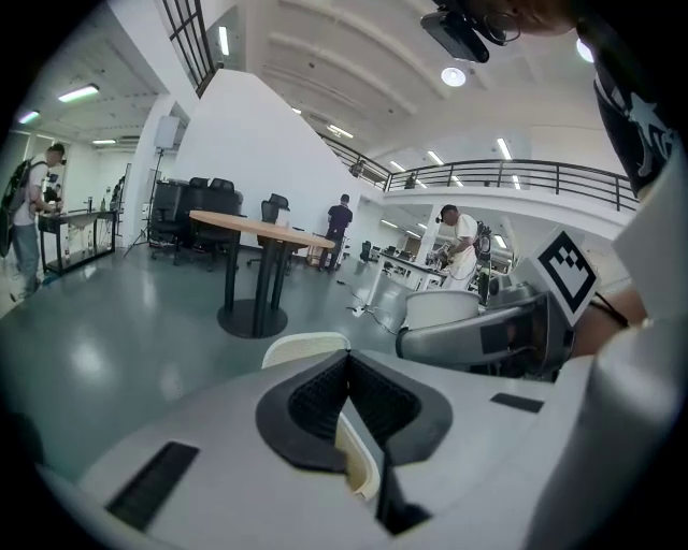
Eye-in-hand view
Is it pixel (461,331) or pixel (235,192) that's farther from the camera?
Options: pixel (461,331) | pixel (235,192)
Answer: pixel (235,192)
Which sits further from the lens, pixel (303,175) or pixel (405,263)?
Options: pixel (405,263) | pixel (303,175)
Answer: pixel (303,175)
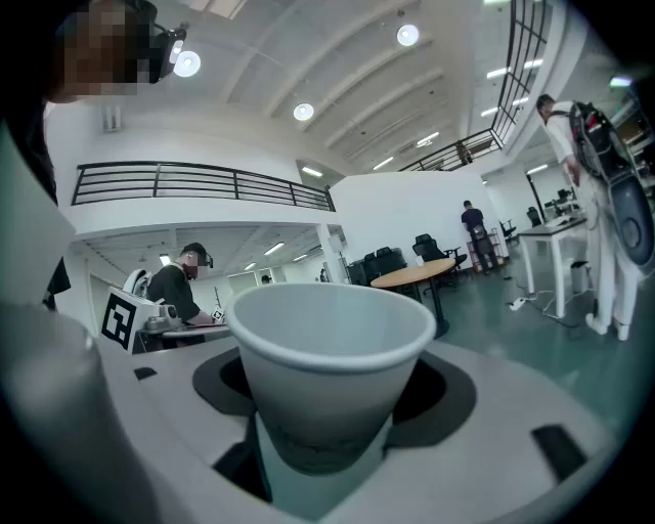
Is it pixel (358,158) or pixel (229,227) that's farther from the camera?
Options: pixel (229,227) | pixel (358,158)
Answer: pixel (358,158)
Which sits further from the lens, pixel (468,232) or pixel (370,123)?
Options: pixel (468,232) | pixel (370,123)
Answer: pixel (370,123)
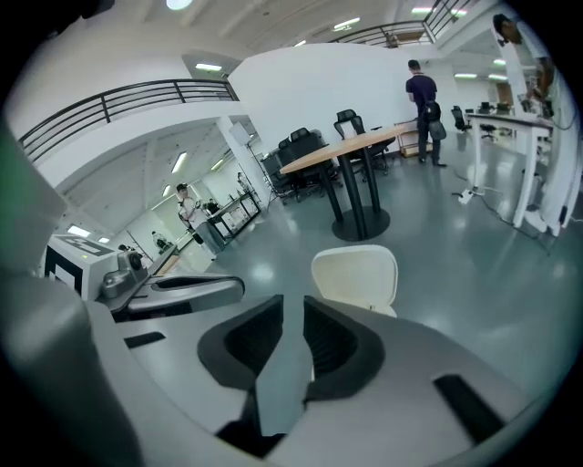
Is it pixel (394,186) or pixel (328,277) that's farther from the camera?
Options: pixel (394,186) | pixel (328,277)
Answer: pixel (394,186)
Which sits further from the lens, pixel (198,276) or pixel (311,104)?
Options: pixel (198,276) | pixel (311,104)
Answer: pixel (311,104)
